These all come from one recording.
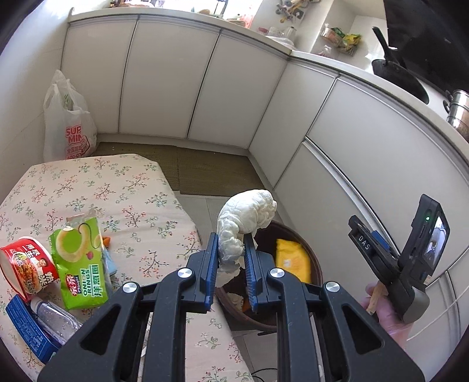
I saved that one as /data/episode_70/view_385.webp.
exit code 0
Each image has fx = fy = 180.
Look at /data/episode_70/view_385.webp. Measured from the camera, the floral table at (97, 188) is 34.9 cm away.
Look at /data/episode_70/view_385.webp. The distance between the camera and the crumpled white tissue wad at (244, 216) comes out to 10.7 cm.
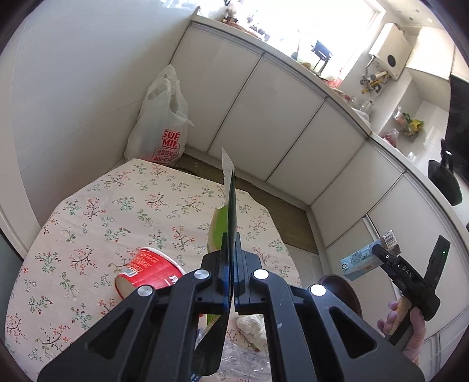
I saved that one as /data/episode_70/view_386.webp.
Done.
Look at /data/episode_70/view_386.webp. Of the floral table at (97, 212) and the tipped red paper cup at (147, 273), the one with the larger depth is the floral table.
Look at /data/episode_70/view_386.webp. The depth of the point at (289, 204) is 124.5 cm.
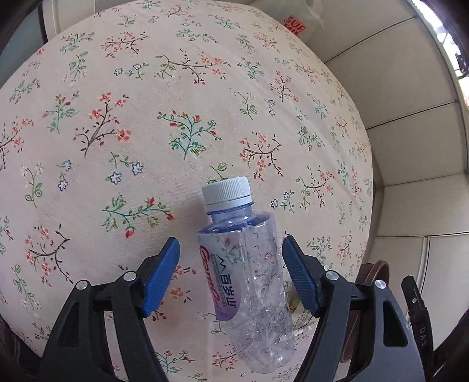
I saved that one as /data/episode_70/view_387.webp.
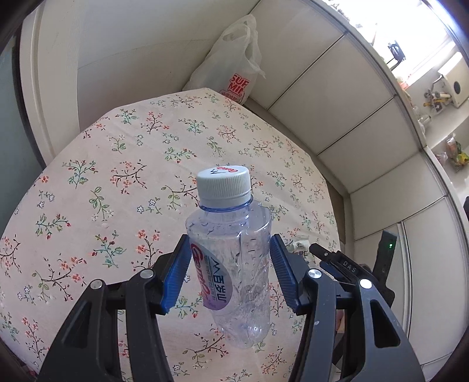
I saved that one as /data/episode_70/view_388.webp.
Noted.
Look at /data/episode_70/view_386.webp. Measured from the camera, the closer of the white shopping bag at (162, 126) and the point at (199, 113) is the white shopping bag at (162, 126).
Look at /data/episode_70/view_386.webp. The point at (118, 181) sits 37.8 cm from the camera.
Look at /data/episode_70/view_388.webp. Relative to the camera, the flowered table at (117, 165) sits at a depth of 21.2 cm.
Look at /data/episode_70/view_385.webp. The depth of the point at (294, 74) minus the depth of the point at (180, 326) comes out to 68.6 cm.
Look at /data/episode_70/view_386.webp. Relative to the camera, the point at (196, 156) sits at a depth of 105.4 cm.
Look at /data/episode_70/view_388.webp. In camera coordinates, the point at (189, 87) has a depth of 68.3 cm.
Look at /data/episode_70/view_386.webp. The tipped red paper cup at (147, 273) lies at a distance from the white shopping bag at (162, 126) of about 67.5 cm.
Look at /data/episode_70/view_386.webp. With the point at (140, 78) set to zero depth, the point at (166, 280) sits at -33.1 cm.
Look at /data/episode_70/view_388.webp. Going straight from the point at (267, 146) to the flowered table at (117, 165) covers 32.4 cm.
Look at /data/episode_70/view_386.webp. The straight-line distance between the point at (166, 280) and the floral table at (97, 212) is 21.8 cm.
